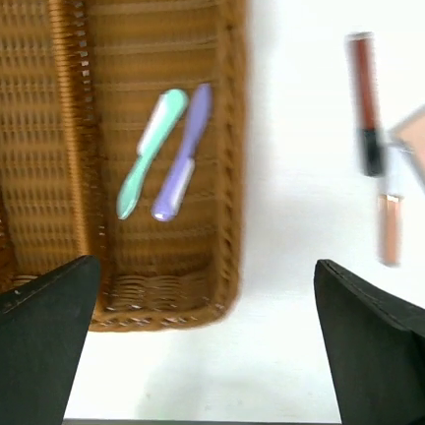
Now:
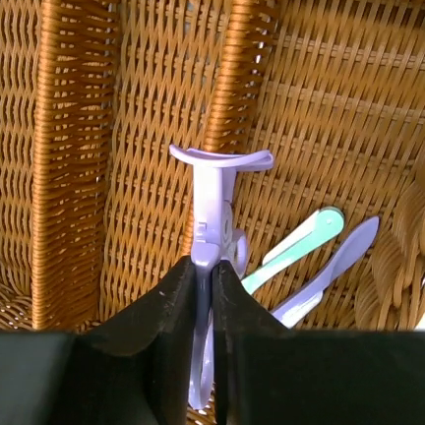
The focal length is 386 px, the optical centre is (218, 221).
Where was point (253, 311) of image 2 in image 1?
on the gripper
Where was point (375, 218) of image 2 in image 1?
[205, 87]
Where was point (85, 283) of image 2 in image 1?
out of view
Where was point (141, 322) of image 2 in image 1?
on the gripper
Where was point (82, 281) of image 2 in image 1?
out of view
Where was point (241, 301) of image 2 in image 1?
on the gripper
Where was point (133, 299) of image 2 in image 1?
on the gripper
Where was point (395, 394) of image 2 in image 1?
on the gripper
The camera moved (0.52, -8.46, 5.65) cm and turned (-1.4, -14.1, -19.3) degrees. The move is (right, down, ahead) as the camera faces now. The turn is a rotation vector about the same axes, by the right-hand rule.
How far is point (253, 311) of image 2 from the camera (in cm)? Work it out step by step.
In image 1: it moves with the camera, so can't triangulate
Depth ≈ 9.2 cm
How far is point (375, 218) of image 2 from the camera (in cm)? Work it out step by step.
In image 1: (205, 87)
Lens distortion: small
With the camera's turn undone = (205, 87) rotated by (1.4, 14.1, 19.3) degrees = (349, 91)
Shift in y = 91 - 218 = -127 px
Pixels from centre = 91 - 221 = -130 px
Depth = (focal length · move down - pixels from centre · move ahead) / shift = (386 · (-8.46) - (-130) · 5.65) / (-127) = (-3265.56 - (-734.5)) / (-127) = -2531.06 / (-127) = 19.9 cm
